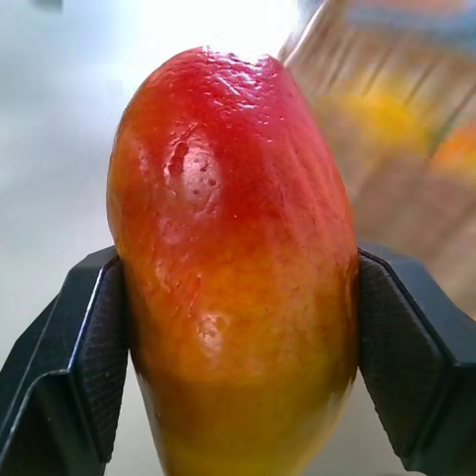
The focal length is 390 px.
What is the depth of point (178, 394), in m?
0.070
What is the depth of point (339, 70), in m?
0.256
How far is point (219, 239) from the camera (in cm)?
6.9
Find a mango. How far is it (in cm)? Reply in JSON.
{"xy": [232, 258], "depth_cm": 6.8}
